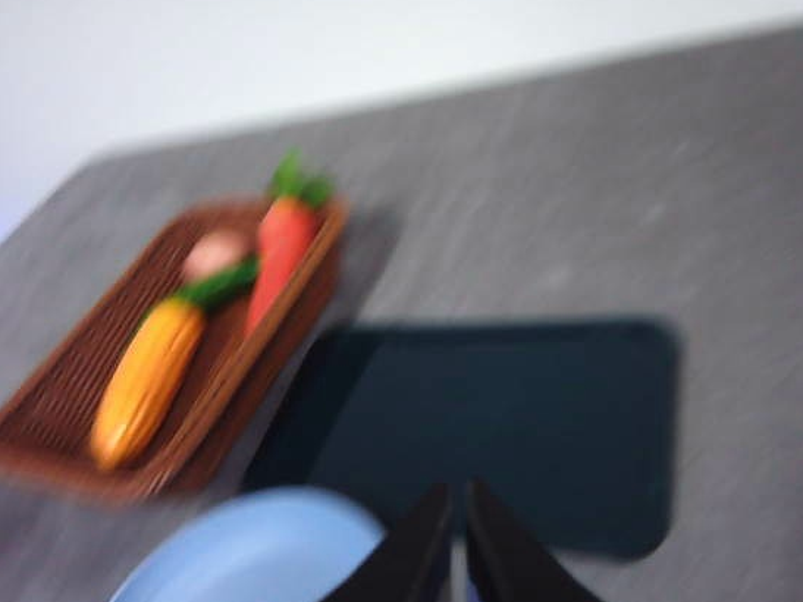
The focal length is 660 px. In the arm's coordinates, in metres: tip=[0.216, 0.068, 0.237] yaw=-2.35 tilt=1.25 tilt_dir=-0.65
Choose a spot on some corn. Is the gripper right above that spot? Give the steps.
Corn: pixel (147, 378)
Spot straight below the gripper: below the picture
Error right in the picture ≈ -0.291 m
Error up in the picture ≈ 0.272 m
Picture right, in the arm's axes = (cos(yaw), sin(yaw)) = (cos(-2.35), sin(-2.35)) = (-0.703, -0.711)
Picture up, in the arm's axes = (-sin(yaw), cos(yaw)) = (0.711, -0.703)
Move = error right * picture right + error up * picture up = -0.291 * (-0.703, -0.711) + 0.272 * (0.711, -0.703) = (0.398, 0.016) m
New position = tip + move = (0.216, 0.068) + (0.398, 0.016) = (0.614, 0.084) m
Length of the move = sqrt(0.398^2 + 0.016^2) = 0.398 m
Lined up (within 0.02 m)? 0.398 >= 0.02, so no
